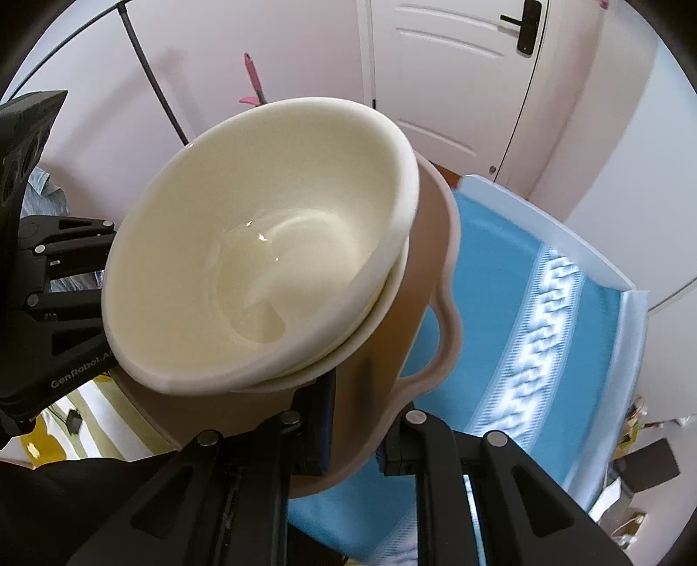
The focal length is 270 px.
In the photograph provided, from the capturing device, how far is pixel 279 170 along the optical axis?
0.116 m

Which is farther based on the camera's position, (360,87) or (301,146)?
(360,87)

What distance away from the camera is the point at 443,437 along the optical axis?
6.7 centimetres

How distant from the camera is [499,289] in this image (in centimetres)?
25.7

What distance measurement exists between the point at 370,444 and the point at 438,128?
144.3 centimetres

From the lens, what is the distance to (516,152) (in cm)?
94.0

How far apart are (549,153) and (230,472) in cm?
137.7

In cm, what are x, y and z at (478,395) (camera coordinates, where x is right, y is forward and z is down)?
(12.6, 21.7, 9.5)

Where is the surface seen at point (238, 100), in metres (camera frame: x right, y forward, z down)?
(-0.361, 0.695, -0.657)

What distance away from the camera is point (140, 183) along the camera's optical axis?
0.603 metres

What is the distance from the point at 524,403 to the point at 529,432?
32mm

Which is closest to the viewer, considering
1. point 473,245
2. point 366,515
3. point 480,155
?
point 366,515

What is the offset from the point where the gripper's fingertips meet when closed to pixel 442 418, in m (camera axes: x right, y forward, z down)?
(0.087, 0.084, 0.075)

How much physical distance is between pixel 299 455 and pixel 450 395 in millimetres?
194

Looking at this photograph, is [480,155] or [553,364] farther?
[480,155]

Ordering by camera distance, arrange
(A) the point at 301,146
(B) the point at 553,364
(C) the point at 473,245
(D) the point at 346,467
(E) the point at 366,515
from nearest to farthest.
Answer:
(D) the point at 346,467
(A) the point at 301,146
(E) the point at 366,515
(B) the point at 553,364
(C) the point at 473,245

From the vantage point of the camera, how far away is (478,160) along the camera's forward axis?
1.132m

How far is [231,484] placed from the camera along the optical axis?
61 millimetres

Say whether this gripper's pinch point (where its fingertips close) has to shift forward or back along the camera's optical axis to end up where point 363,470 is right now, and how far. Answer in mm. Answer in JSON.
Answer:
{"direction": "forward", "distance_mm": 69}

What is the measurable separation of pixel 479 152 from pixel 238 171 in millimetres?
1368

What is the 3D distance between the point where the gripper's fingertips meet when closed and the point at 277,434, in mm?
63

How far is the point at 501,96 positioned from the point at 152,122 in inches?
50.00

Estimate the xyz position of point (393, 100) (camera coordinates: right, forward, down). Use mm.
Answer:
(253, 1126, -998)

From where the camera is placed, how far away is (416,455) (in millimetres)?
67

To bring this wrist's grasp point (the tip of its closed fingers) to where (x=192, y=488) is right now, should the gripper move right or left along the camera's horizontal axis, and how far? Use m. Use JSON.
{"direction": "left", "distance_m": 0.039}

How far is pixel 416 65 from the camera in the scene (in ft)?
2.851

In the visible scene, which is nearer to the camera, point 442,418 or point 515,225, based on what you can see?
point 442,418
